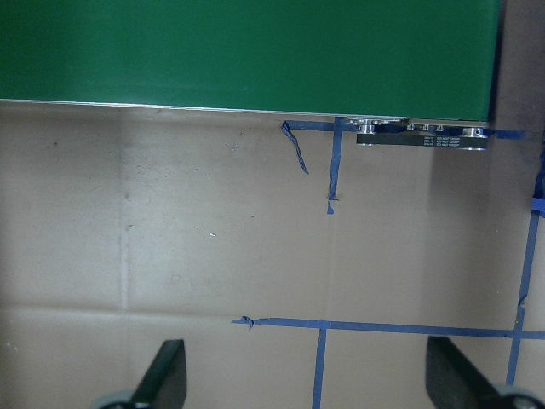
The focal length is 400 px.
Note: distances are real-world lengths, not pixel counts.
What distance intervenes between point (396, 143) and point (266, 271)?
0.689 feet

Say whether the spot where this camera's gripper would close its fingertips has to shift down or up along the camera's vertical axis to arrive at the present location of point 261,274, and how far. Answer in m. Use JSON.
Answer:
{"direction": "down", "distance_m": 0.028}

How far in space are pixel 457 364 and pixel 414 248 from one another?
1.203 ft

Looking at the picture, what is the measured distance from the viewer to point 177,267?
0.482 meters

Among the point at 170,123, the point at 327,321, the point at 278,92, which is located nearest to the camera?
the point at 278,92

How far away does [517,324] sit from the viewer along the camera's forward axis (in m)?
0.483

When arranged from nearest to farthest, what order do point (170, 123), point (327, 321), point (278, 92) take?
point (278, 92), point (170, 123), point (327, 321)

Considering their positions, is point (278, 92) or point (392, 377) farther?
point (392, 377)

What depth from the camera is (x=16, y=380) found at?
0.507 m

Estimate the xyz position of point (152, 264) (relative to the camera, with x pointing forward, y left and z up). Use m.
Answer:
(0.482, 0.149, -0.073)

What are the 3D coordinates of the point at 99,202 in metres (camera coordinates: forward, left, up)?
(0.472, 0.209, 0.003)

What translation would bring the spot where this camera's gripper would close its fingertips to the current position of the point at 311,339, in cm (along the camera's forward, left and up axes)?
(33.1, -3.4, -11.0)

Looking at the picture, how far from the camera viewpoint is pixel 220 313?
19.24 inches

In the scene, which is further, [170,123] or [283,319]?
[283,319]

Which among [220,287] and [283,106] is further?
[220,287]

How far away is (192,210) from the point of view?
471 mm

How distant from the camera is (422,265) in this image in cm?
47.5

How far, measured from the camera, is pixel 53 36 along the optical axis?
14.90 inches

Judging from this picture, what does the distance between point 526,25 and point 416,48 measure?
16.4 cm

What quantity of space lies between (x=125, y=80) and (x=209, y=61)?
84 millimetres

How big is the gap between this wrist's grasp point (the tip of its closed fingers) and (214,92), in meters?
0.285

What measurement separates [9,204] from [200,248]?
0.235 m

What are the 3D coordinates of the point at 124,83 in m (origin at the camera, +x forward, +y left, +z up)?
(0.382, 0.144, 0.117)

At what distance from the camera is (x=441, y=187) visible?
1.514 feet

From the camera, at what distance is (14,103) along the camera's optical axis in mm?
456

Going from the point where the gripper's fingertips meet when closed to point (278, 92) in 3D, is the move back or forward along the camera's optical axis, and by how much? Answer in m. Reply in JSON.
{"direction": "forward", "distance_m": 0.220}

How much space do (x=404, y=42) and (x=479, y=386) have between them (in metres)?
0.339
